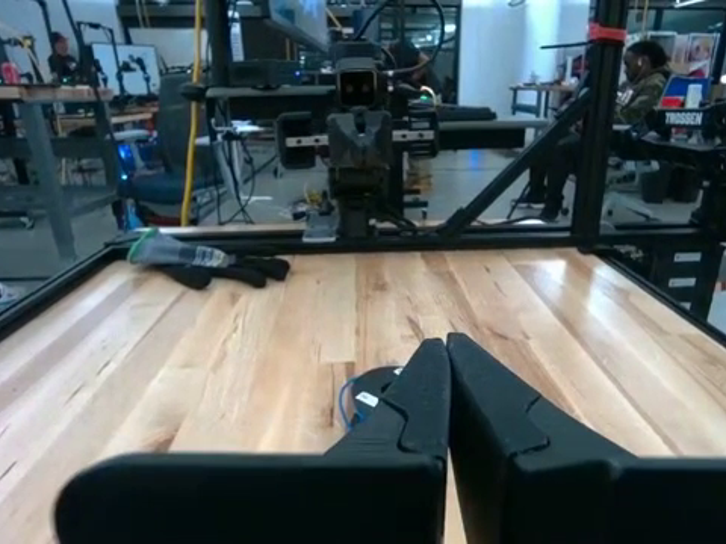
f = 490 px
Question: Tell which is farther away: the spot at [102, 437] or the spot at [710, 472].
A) the spot at [710, 472] B) the spot at [102, 437]
Answer: B) the spot at [102, 437]

Question: Can you tell me whether the spot at [714, 426] or the spot at [386, 124] is closer to the camera?
A) the spot at [386, 124] B) the spot at [714, 426]
Answer: B) the spot at [714, 426]

Question: Between the spot at [383, 162] and the spot at [85, 129], what's closest to the camera?
A) the spot at [383, 162] B) the spot at [85, 129]
Answer: A) the spot at [383, 162]

Question: How far off is the spot at [2, 247] from whoever took this picture?
A) 1931mm B) 1275mm C) 2923mm
Answer: C) 2923mm

